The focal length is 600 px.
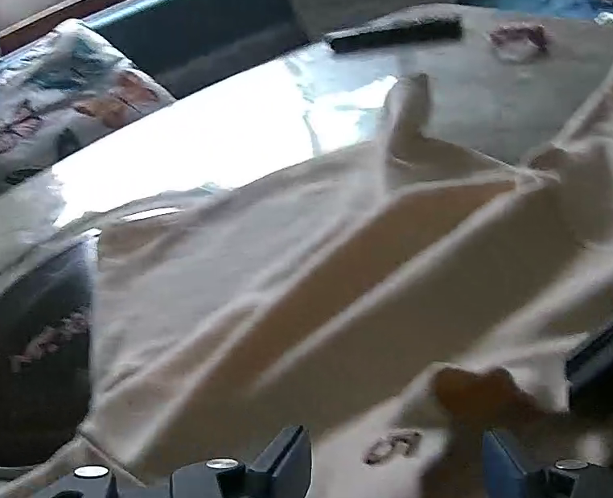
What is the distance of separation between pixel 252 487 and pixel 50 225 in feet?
1.478

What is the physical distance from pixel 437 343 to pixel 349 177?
17.6 cm

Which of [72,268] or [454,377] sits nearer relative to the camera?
[454,377]

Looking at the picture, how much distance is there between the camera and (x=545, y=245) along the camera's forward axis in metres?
0.269

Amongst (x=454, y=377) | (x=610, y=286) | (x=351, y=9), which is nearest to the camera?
(x=454, y=377)

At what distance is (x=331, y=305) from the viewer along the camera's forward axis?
269 mm

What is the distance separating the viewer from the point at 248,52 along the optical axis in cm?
202.3

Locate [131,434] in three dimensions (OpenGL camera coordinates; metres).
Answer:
(-0.076, -0.077, -0.240)

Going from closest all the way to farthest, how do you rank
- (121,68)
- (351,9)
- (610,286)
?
(610,286) → (121,68) → (351,9)

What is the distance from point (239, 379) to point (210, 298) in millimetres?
92

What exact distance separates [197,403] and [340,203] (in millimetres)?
171

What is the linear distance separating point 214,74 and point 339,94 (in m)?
1.529

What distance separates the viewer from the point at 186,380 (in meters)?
0.260

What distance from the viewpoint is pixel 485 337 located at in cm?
24.0

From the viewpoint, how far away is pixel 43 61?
1601 mm

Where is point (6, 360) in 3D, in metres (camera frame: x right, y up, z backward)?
(-0.196, -0.066, -0.348)

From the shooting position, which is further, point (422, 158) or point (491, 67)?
point (491, 67)

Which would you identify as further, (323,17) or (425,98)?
(323,17)

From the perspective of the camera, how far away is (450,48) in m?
0.618

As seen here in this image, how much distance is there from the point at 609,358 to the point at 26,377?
0.308 meters

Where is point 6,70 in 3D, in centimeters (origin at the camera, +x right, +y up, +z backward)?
(-94.9, 56.1, -164.8)

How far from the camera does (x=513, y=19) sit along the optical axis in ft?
2.199

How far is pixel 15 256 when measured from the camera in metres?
0.471
